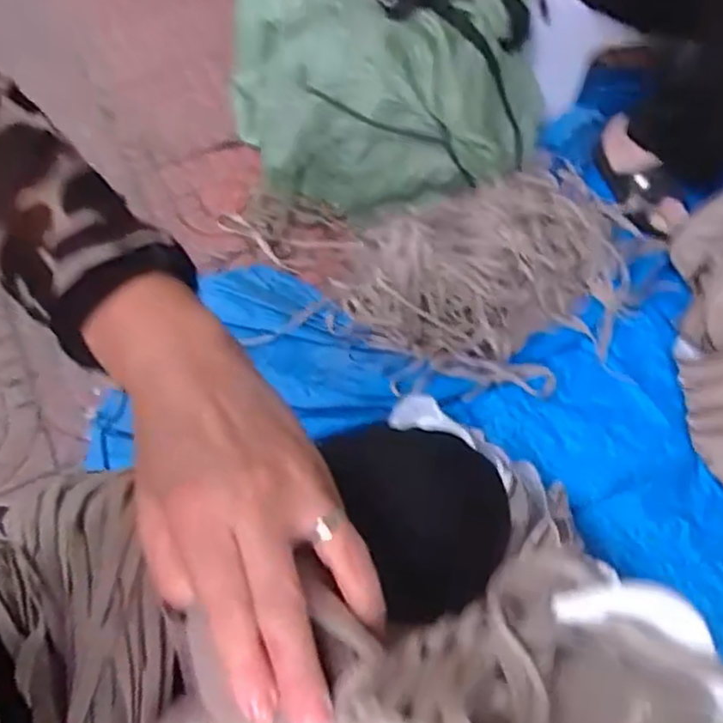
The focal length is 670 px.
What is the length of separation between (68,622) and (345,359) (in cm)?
69.0

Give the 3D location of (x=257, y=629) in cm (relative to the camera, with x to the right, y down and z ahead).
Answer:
(-3.9, 10.2, 25.3)

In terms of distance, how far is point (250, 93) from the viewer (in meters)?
1.132

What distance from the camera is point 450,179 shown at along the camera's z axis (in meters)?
1.086

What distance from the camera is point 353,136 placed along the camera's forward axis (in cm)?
106.8

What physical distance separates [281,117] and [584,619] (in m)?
0.997

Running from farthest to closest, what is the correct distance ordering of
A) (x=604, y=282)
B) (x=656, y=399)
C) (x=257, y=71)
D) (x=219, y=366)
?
(x=257, y=71) > (x=604, y=282) > (x=656, y=399) > (x=219, y=366)

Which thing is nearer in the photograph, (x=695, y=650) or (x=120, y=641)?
(x=695, y=650)

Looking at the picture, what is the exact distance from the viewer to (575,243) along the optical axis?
3.265ft

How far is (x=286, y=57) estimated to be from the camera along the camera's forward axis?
43.29 inches

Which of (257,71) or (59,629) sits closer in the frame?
(59,629)

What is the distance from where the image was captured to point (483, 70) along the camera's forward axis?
1.092 meters

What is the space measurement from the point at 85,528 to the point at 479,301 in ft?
2.118

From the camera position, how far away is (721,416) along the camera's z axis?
2.513 ft

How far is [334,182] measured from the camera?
117.2cm

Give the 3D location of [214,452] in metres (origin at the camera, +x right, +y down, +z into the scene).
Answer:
(-0.057, 0.037, 0.274)

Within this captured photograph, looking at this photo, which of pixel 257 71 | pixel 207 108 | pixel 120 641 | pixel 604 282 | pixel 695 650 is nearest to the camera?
pixel 695 650

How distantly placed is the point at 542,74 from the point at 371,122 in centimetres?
37.0

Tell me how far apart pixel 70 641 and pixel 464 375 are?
2.258ft

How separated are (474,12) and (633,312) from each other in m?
0.549

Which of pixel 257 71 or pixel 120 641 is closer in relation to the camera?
pixel 120 641

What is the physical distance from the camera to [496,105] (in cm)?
109.4

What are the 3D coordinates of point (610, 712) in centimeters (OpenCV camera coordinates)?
(8.4, 11.9, 20.8)
